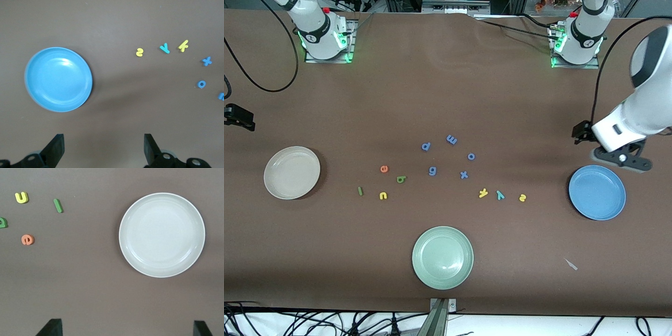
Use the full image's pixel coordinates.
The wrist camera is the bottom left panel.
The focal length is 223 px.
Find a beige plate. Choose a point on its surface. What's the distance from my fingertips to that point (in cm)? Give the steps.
Where the fingertips would meet: at (129, 325), depth ≈ 16.4 cm
Beige plate: at (161, 235), depth ≈ 53.1 cm
Ahead = object depth - fingertip depth = 53.1 - 16.4 = 36.7 cm
Right of the fingertips ≈ 5.2 cm
Down from the fingertips ≈ -8.2 cm
Distance = sqrt(ahead^2 + right^2 + down^2) = sqrt(36.7^2 + 5.2^2 + (-8.2)^2) = 38.0 cm
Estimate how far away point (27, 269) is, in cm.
55.4
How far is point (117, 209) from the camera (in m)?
0.522
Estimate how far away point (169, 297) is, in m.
0.571
